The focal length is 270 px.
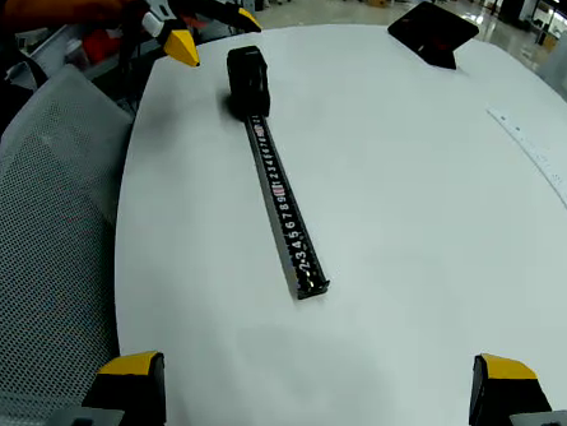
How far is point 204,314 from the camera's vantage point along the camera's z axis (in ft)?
0.647

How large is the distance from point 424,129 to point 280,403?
13.23 inches

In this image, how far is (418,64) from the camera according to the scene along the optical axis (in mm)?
411

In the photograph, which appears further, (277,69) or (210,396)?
(277,69)

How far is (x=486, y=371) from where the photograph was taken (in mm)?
69

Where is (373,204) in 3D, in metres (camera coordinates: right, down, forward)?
(0.085, -0.008, 0.243)

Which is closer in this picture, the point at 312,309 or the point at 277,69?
the point at 312,309

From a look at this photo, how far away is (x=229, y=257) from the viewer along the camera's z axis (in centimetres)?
22.5

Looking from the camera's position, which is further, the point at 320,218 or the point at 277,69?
the point at 277,69

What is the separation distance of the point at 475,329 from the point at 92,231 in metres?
0.390

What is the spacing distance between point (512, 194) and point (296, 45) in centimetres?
47.5

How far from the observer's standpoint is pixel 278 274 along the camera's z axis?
0.695 feet

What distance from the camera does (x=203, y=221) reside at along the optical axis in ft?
0.819

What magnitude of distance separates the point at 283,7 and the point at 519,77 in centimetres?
367.1

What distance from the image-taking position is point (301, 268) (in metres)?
0.205

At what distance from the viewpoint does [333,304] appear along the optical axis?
19.4cm

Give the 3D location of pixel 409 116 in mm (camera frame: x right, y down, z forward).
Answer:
(164, -131, 315)

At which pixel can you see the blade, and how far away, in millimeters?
[286,205], 244 millimeters
